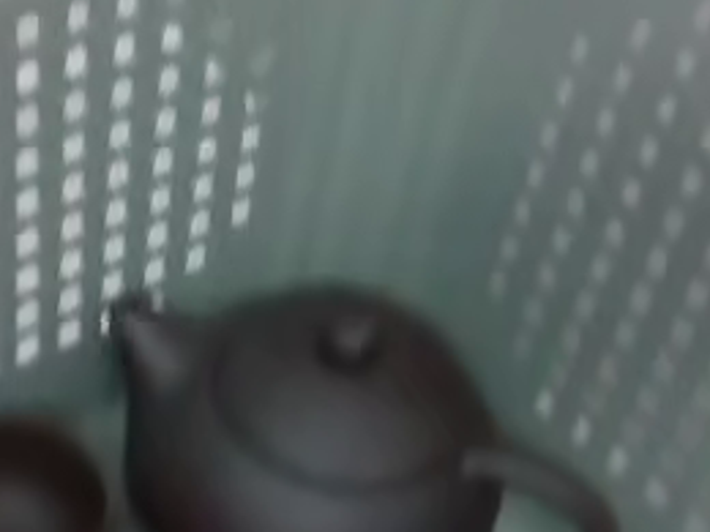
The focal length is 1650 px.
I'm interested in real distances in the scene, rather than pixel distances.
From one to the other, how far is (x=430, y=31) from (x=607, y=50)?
39mm

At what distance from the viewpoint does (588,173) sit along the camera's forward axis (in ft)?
1.097

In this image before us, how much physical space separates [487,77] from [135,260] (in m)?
0.085

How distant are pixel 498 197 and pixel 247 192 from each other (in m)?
0.055

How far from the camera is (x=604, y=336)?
351mm

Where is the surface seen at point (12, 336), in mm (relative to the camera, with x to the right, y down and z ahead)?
(-73, 15, 351)

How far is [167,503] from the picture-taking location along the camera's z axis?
0.344 metres

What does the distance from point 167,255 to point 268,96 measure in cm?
4.3

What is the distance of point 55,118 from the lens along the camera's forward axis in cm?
31.9

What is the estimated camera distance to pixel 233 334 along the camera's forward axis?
35.5 centimetres

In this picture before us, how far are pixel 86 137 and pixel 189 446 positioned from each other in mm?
67

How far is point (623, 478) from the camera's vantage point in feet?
1.201

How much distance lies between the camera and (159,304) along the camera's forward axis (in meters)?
0.362

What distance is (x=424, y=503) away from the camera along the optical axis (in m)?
0.342

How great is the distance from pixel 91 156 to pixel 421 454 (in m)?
0.091

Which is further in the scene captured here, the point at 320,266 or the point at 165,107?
the point at 320,266

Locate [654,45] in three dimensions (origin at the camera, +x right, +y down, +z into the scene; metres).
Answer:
(0.055, -0.041, 0.311)

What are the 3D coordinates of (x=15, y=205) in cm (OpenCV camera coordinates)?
(-6.8, -1.2, 32.7)

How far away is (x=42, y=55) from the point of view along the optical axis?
1.007 feet
